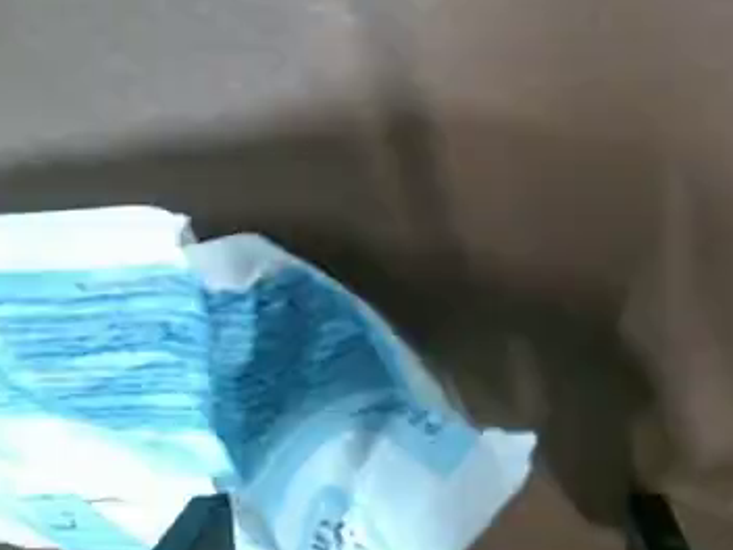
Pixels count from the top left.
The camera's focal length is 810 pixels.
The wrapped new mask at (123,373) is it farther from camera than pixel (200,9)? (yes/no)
yes

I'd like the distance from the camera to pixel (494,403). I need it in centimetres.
14.6 cm

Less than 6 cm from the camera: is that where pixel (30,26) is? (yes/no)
no

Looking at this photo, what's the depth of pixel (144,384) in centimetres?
13.6 cm

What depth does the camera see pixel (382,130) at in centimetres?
11.3 cm

